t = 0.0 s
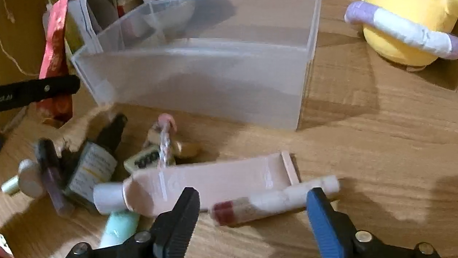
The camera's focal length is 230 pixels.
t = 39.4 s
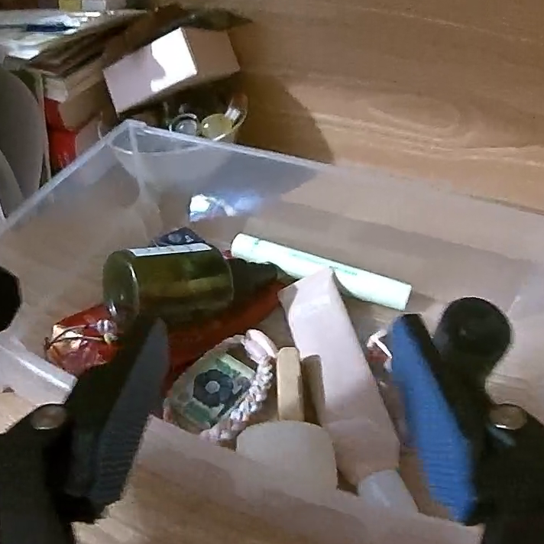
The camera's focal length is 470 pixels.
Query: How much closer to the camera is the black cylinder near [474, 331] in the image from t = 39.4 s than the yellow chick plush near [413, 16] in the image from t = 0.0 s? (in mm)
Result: 22
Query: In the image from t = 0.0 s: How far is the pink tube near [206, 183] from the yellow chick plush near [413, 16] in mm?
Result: 248
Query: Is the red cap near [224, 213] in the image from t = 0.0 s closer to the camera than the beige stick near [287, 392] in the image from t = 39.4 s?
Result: Yes
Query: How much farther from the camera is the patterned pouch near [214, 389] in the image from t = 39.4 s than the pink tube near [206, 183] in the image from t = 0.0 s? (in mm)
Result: 58
